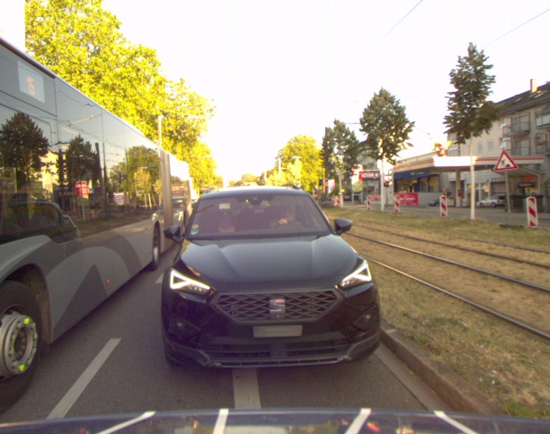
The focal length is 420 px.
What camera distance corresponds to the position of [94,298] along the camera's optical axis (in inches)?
189

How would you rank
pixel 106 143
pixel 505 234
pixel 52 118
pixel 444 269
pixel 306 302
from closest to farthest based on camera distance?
pixel 306 302
pixel 52 118
pixel 106 143
pixel 444 269
pixel 505 234

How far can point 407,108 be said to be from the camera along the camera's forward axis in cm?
2810

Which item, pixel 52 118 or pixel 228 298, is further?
pixel 52 118

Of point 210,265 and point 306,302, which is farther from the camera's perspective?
point 210,265

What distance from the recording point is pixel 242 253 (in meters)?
4.14

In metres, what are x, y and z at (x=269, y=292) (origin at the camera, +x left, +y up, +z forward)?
(0.07, -0.56, 3.20)

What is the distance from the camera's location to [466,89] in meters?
17.9

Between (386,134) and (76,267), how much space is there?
25.1 m

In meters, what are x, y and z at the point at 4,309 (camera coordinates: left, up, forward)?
(2.05, -0.70, 2.95)

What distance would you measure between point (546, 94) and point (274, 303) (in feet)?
196

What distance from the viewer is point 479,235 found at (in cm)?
1573

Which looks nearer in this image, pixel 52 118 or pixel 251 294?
pixel 251 294

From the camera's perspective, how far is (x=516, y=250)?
12239 mm

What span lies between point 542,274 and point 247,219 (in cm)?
689

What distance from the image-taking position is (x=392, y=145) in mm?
26992

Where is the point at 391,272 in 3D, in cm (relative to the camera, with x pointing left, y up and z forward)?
(-224, -110, 882)

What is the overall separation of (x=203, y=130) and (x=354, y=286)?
153 feet

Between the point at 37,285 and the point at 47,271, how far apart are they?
0.20 m

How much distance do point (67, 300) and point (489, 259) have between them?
9508 millimetres

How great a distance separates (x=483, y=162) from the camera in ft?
152

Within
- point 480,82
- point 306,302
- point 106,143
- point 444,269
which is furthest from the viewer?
point 480,82

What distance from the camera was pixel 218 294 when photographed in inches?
123
